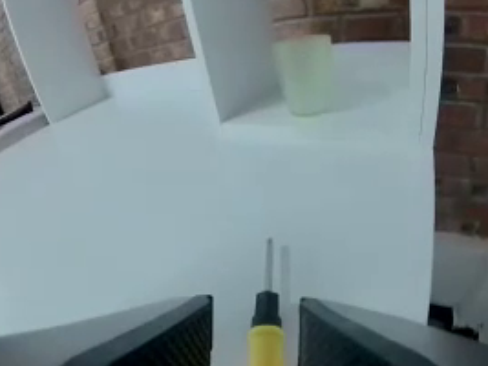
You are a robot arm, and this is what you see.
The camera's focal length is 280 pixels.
Okay, and how long is the pale cup at 307,74?
Approx. 104 millimetres

what depth is the pale cup at 307,74 at
Approx. 344 millimetres

Would you say the pale cup at 307,74 is wider than 40 millimetres? Yes or no?
Yes

